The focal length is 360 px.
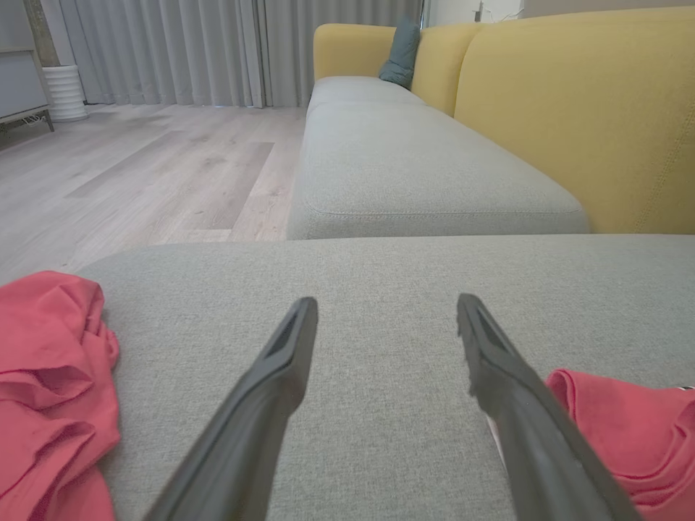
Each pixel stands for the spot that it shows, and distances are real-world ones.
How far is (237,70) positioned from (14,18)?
1.505 metres

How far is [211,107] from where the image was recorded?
3431 mm

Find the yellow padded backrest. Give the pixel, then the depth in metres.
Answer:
[646, 124], 0.546 metres

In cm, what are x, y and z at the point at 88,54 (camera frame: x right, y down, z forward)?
(-223.4, -178.4, 326.2)

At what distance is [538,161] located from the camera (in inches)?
33.77

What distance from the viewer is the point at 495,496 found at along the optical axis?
169 millimetres

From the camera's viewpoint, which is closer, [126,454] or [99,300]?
[126,454]

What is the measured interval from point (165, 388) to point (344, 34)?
2.760 m

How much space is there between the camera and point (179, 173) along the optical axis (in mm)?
1788

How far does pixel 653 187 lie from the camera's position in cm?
54.9

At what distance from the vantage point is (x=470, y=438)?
19.5 centimetres

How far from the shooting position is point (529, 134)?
90.4 cm

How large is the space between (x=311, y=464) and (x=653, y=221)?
0.700 m

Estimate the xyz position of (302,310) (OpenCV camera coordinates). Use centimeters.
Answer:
(-1.2, 1.4, 9.6)

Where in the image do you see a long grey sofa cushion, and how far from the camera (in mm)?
(413,166), 696 mm

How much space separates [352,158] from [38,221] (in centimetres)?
124.9

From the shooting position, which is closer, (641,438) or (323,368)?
(641,438)

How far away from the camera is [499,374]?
7.3 cm
